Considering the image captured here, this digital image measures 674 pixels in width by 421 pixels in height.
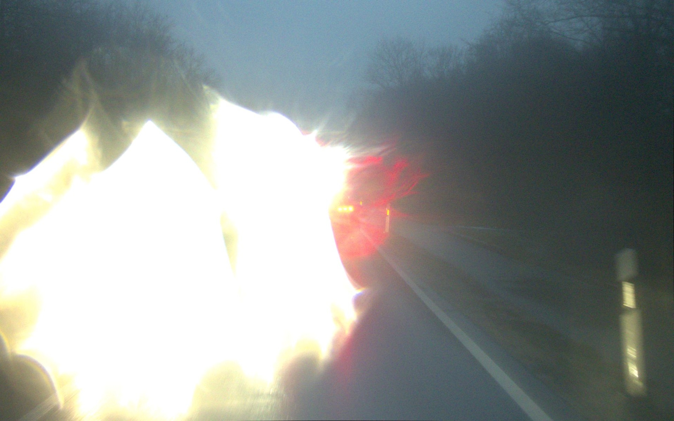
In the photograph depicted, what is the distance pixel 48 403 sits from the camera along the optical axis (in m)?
8.35

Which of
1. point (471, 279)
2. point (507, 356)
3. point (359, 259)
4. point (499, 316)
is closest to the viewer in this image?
point (507, 356)

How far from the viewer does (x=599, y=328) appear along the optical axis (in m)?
8.81

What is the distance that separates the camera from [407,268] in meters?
23.4

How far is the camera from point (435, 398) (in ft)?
29.3

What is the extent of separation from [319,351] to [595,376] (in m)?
13.4

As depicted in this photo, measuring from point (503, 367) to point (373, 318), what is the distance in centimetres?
1331

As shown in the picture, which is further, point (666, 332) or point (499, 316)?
point (499, 316)

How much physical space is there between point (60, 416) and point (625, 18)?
2750 centimetres

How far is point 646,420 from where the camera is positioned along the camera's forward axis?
8.50 meters

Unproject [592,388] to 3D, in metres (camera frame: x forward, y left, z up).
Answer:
(9.54, -2.05, -1.43)

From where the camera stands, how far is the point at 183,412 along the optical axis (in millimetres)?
8398

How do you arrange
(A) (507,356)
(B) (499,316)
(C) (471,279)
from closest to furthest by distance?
(A) (507,356) < (B) (499,316) < (C) (471,279)

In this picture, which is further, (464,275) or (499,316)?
(464,275)

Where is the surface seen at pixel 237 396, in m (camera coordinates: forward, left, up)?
(8.91, 0.72, -1.40)

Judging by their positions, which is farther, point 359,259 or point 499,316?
point 359,259

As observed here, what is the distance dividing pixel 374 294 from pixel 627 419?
15.5m

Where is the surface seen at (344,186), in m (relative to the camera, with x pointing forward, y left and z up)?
(23.94, -0.19, 0.39)

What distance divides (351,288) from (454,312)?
28.4ft

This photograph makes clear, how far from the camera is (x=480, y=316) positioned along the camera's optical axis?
15299 mm

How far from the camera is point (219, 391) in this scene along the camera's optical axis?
29.7ft

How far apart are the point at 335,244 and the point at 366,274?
2.81 feet

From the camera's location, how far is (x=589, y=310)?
8.85 meters
